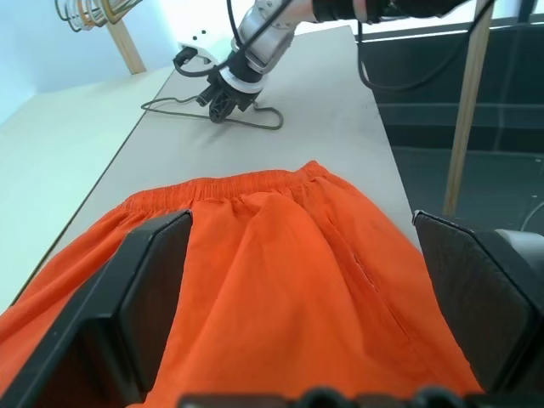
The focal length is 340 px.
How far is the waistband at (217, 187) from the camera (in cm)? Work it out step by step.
Real size ≈ 22.4 cm
Endpoints: (123, 207), (322, 167)
Apparent size = √((322 − 123)² + (207 − 167)²) = 203 px
Distance from the camera = focal length × real size ÷ apparent size = 340 × 22.4 ÷ 203 = 37.5 cm
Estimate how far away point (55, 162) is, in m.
0.533
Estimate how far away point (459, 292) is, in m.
0.080
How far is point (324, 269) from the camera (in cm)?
24.3
